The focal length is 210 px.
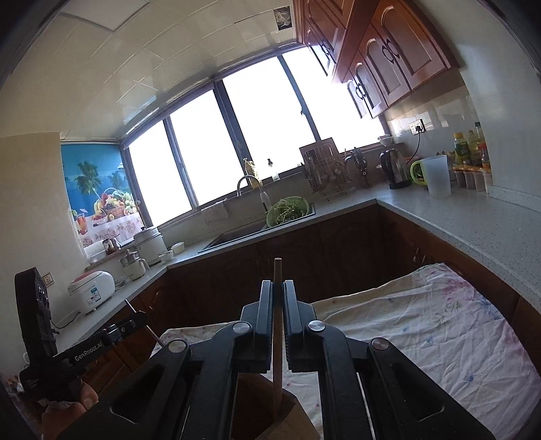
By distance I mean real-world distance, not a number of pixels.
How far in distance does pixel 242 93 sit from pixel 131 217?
1.712 m

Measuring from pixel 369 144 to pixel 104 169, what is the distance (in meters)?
2.601

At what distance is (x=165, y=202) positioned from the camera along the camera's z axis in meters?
2.028

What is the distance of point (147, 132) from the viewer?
1.837m

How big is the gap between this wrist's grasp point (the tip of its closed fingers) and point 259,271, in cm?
113.4

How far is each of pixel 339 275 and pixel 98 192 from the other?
7.249ft

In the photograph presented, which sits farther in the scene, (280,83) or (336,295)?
(280,83)

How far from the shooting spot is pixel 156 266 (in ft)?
4.664

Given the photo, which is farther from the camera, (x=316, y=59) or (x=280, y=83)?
(x=280, y=83)

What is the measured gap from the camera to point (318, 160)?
1361 millimetres

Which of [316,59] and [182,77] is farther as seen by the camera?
[182,77]

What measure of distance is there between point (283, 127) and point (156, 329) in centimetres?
183.7

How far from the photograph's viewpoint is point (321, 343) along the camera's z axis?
7.1 cm

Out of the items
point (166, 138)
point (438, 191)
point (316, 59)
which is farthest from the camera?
point (166, 138)

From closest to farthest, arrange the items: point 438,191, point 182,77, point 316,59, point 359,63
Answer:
1. point 438,191
2. point 359,63
3. point 316,59
4. point 182,77

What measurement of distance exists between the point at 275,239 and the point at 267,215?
0.327 m

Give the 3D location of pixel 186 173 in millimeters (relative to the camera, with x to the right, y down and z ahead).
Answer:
(-899, -597, 1921)

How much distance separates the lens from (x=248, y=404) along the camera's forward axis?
0.515ft

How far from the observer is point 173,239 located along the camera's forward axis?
6.273 ft

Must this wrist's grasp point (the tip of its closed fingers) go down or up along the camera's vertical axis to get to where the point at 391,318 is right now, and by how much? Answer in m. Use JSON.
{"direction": "down", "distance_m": 0.125}

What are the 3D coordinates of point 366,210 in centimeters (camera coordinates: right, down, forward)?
(49.3, -11.8, 103.9)

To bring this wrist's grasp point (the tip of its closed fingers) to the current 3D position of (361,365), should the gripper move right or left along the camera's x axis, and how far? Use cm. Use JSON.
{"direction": "right", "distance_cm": 3.1}

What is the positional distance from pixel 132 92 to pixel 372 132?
2141 millimetres

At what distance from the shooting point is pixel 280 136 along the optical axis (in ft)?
5.556

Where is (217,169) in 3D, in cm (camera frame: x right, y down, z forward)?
(-54.9, -59.7, 187.6)

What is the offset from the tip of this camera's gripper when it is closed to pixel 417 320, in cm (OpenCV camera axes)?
(25.4, 12.2, 15.5)

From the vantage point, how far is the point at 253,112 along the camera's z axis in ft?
5.489
